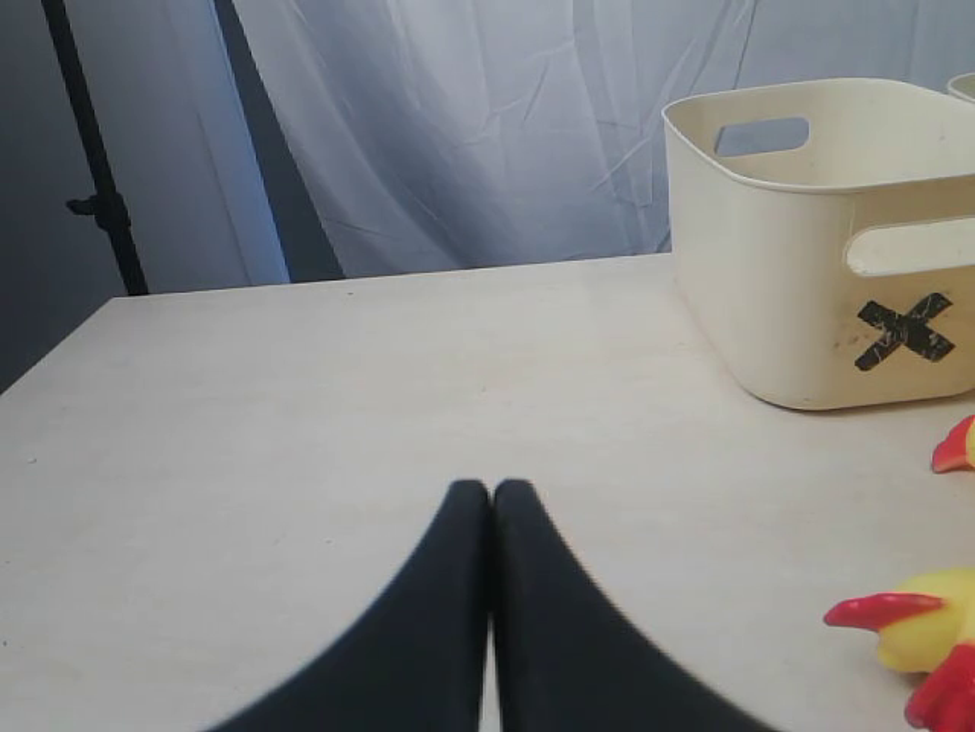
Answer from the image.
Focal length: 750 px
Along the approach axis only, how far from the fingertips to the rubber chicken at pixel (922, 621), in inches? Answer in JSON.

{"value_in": 4.4}

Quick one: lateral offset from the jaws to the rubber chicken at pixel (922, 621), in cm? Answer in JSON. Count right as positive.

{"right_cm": 15.1}

